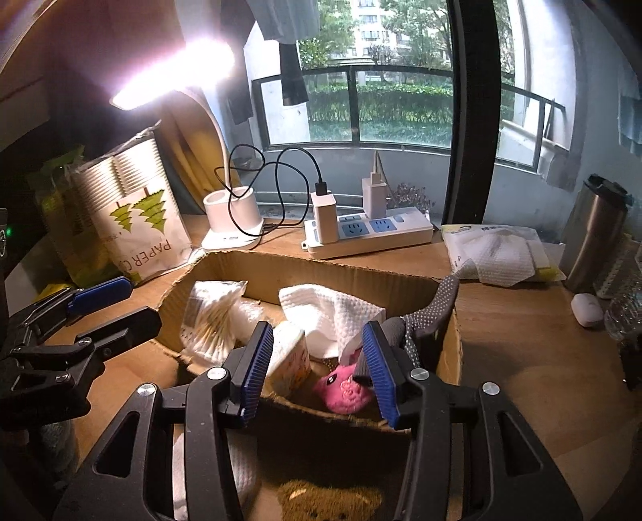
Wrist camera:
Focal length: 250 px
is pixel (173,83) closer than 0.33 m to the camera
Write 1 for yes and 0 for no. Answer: 1
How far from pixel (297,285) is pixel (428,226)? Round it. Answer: About 0.22 m
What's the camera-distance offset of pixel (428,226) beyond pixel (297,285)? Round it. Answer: About 0.08 m
